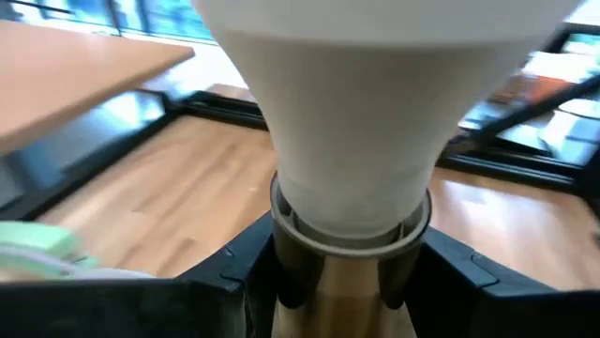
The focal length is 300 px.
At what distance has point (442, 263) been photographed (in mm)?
69

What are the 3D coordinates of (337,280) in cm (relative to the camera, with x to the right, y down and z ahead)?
(0.8, 2.6, 7.3)

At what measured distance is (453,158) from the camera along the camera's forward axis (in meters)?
0.554

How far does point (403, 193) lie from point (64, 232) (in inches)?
15.33

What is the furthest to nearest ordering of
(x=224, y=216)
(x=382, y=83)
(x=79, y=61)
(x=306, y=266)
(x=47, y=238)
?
(x=79, y=61), (x=224, y=216), (x=47, y=238), (x=306, y=266), (x=382, y=83)

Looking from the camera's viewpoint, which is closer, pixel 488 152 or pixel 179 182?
pixel 179 182

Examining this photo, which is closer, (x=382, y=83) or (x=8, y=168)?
(x=382, y=83)

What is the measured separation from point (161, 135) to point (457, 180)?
578 millimetres

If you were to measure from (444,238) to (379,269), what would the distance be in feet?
0.073

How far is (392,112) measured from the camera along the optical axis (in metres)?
0.053

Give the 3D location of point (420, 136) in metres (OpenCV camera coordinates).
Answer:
(0.022, -0.007, 0.058)

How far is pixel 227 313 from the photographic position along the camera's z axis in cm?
5.3

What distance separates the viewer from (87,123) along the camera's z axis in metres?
0.588

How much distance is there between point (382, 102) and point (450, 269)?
4.1cm

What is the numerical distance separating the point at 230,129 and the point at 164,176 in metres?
0.198

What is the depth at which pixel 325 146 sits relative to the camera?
0.061 m

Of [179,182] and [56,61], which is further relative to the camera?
[56,61]

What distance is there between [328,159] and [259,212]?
0.396 m

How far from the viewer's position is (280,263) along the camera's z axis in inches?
3.23

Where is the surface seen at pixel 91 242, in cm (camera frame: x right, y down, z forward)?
(-26.7, 8.9, 38.0)

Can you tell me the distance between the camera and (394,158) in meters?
0.061

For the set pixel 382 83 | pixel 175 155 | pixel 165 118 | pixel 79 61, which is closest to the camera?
pixel 382 83

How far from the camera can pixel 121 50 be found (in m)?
0.843
